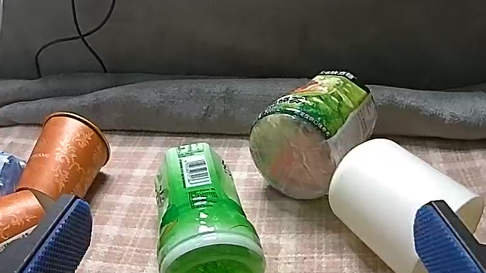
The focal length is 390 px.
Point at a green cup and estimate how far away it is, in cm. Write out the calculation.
Pixel: (206, 222)
Opposite edges: (157, 238), (246, 215)
Apparent size = √((246 − 157)² + (238 − 215)²) = 92 px
Real size ≈ 5.5 cm
Depth = focal length × real size ÷ apparent size = 390 × 5.5 ÷ 92 = 23.3 cm
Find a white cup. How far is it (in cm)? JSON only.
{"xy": [396, 206], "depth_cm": 21.7}
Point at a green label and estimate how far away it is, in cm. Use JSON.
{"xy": [310, 137], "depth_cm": 27.7}
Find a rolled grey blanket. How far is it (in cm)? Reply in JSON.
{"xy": [222, 101], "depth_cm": 39.2}
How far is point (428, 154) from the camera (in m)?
0.345
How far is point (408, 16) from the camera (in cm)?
37.1
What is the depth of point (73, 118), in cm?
31.9
